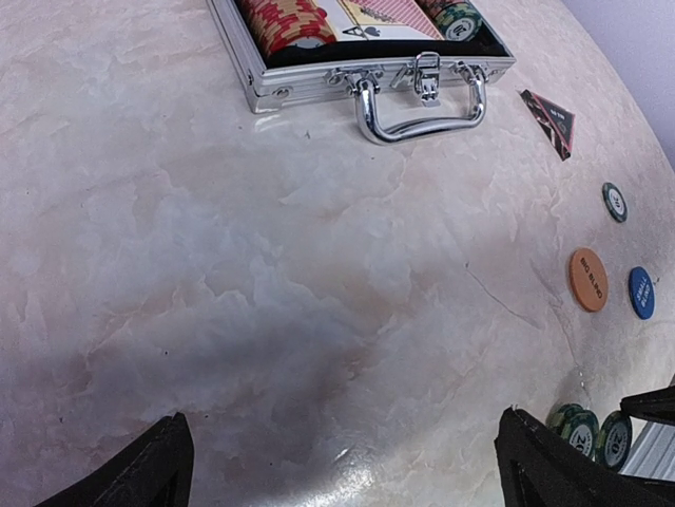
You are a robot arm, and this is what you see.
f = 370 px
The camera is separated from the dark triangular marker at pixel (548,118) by 27.0 cm.
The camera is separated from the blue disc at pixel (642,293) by 25.7 cm.
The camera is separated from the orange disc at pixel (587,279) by 23.2 cm.
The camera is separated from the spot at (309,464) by 14.6 cm.
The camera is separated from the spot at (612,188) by 28.8 cm.
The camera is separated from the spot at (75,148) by 15.3 cm.
